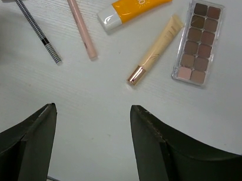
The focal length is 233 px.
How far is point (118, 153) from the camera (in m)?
0.352
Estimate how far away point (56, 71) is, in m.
0.367
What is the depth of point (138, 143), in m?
0.119
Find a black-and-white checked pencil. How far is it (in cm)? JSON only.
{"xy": [38, 31], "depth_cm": 36.5}
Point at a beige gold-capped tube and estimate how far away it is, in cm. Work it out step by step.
Pixel: (155, 50)
Edge pixels: (132, 85), (180, 18)
Size in the image = sqrt((180 - 132)**2 + (85 - 18)**2) = 82 px
Real size ~ 12.7 cm
Depth = focal length * real size / size in the image = 233 * 12.7 / 82 = 36.1 cm
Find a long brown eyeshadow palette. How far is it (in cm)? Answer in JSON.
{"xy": [196, 41], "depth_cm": 35.3}
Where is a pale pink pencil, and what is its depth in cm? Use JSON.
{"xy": [79, 20], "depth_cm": 36.2}
